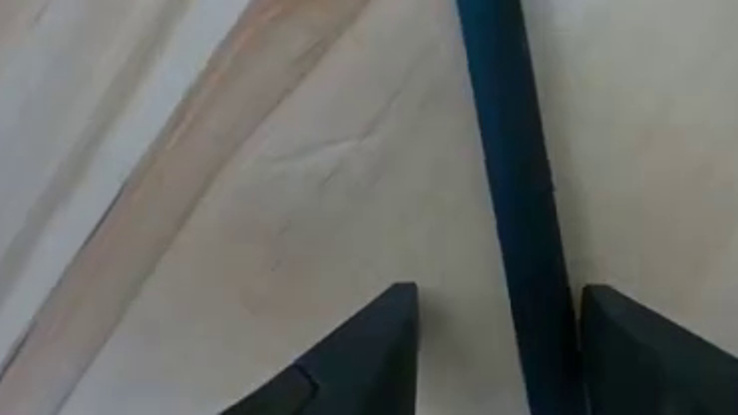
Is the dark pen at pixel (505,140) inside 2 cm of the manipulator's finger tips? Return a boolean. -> false
